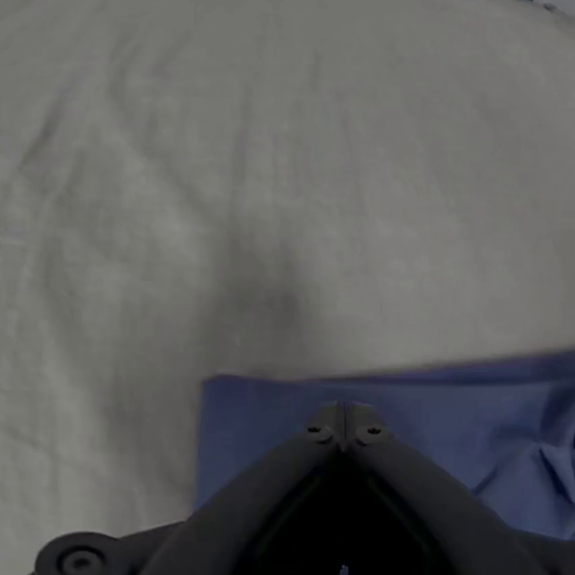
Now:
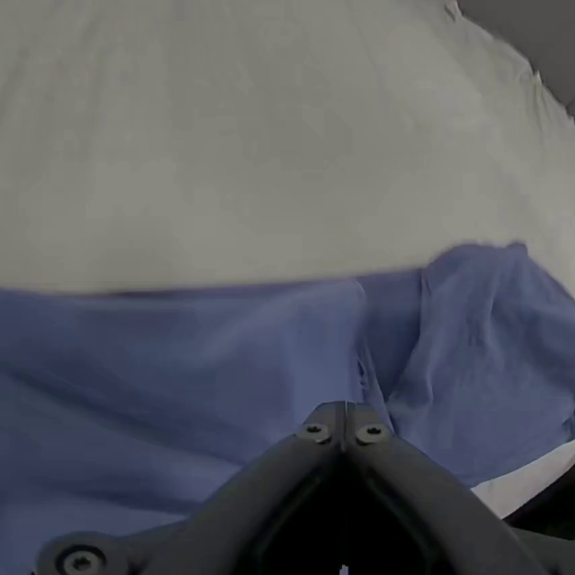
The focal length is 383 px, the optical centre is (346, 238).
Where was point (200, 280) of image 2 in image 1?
[513, 348]
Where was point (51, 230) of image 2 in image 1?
[358, 298]
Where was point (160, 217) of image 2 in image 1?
[465, 282]
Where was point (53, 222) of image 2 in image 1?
[358, 289]
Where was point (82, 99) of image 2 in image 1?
[344, 148]
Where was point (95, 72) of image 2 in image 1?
[345, 119]
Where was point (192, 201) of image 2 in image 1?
[488, 265]
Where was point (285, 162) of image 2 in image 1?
[550, 220]
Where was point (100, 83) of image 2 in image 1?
[356, 131]
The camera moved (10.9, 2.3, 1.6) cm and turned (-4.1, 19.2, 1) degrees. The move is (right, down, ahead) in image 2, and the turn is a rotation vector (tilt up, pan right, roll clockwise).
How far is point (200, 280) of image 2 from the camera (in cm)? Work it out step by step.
Same point in image 1: (513, 348)
Lens distortion: too large to triangulate
Depth: about 21.2 cm
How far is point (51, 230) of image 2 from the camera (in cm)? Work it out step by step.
Same point in image 1: (358, 298)
Lens distortion: too large to triangulate
Depth: about 17.8 cm
